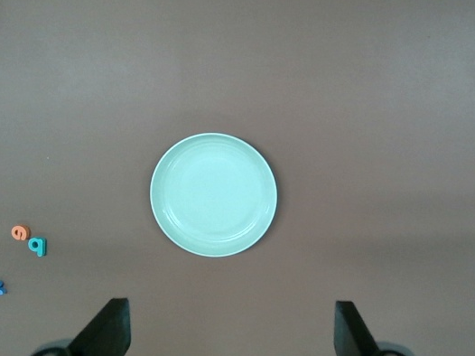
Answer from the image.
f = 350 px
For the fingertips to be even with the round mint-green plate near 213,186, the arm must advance 15.8 inches.
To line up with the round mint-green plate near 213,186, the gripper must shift left.
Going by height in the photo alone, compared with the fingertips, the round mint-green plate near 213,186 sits higher.
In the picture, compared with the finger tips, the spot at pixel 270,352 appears lower.
